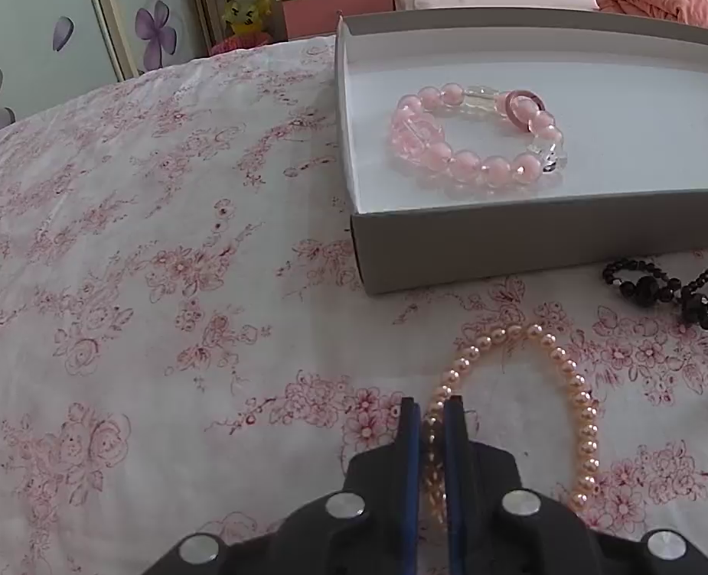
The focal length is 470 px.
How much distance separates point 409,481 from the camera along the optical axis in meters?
0.086

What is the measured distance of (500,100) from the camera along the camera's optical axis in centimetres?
21.6

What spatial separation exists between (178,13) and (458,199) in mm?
1970

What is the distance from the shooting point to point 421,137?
20.1 centimetres

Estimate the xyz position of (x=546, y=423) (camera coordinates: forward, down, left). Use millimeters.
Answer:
(120, 39, -53)

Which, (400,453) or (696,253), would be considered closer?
(400,453)

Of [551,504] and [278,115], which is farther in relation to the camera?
[278,115]

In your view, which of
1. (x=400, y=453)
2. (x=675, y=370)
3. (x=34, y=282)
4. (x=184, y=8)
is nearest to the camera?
(x=400, y=453)

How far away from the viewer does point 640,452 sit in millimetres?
108

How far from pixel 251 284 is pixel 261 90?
17.2 centimetres

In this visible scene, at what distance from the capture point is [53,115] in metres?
0.353

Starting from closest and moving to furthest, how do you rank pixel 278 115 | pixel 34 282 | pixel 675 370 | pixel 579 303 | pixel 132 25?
pixel 675 370, pixel 579 303, pixel 34 282, pixel 278 115, pixel 132 25

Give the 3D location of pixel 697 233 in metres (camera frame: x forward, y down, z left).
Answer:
(0.141, -0.022, -0.127)

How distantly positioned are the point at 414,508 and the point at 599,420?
7.0cm

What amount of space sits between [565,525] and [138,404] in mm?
133

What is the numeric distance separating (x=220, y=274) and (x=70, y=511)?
103 millimetres

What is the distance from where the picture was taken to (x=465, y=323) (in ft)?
0.481

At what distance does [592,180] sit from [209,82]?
10.55 inches

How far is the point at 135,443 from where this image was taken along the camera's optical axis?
13.4cm

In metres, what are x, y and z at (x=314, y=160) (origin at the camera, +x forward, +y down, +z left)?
(0.218, -0.060, 0.020)

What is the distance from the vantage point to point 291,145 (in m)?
0.231

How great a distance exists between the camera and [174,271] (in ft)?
0.597

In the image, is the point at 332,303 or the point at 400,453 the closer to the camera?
the point at 400,453
